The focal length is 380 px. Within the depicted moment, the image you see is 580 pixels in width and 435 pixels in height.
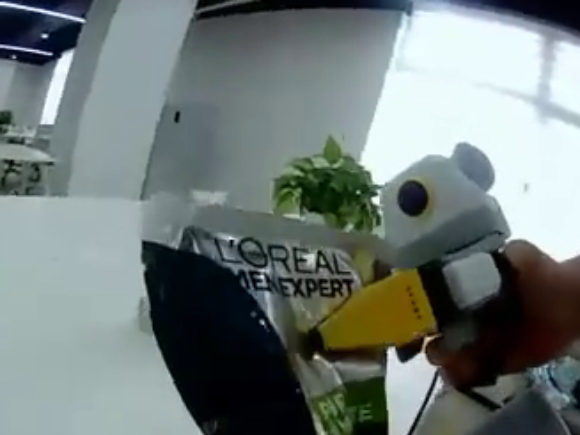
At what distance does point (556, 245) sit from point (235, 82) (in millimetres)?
2960

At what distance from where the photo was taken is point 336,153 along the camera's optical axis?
1293 mm

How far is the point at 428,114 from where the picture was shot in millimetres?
2515

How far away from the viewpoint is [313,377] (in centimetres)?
11.7

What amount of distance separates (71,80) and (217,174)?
1573mm

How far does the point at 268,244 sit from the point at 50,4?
5477 mm

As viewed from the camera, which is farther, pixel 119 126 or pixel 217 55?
pixel 217 55

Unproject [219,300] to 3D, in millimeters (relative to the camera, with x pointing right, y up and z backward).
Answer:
(-20, -23, -102)

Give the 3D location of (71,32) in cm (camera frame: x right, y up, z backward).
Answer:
(-320.5, 305.5, -460.0)

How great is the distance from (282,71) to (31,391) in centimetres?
322.2

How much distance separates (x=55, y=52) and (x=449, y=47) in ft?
19.17

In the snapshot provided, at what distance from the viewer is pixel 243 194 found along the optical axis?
321.3 cm

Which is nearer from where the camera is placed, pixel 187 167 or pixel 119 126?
pixel 119 126

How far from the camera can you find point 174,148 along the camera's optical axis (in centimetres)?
368.0

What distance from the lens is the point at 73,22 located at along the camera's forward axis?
14.022ft

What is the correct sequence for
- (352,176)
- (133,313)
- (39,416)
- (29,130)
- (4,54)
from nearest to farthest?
(39,416) < (133,313) < (352,176) < (29,130) < (4,54)

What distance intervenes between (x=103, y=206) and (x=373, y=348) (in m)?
1.10

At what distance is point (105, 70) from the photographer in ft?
8.01

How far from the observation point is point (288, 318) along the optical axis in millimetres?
122

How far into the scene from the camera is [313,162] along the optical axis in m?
1.40

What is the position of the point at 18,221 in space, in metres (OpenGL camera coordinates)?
(-0.617, 0.022, -0.701)

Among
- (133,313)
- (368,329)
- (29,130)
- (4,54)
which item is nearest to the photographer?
(368,329)

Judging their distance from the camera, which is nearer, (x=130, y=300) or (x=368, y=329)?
(x=368, y=329)
